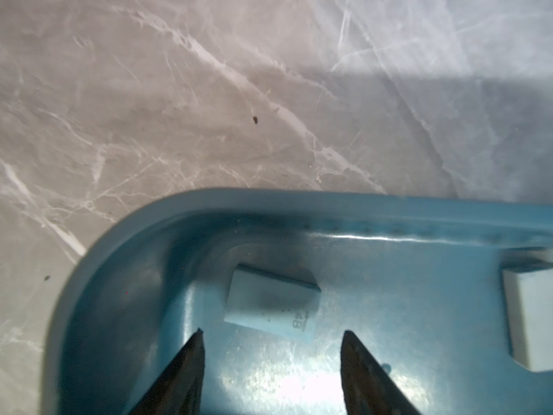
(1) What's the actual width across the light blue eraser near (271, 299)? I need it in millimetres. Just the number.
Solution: 26
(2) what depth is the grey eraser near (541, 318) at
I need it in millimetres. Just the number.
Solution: 112
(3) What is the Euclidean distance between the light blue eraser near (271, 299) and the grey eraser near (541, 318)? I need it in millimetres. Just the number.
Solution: 127
